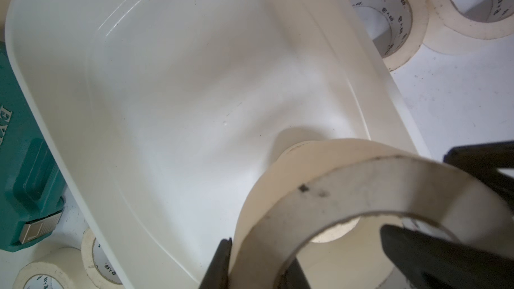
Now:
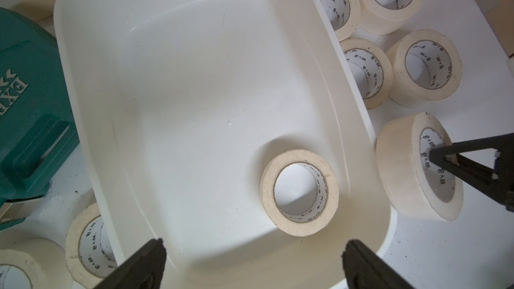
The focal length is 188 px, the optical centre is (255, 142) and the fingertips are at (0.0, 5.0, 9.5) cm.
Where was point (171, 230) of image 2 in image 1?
[188, 245]
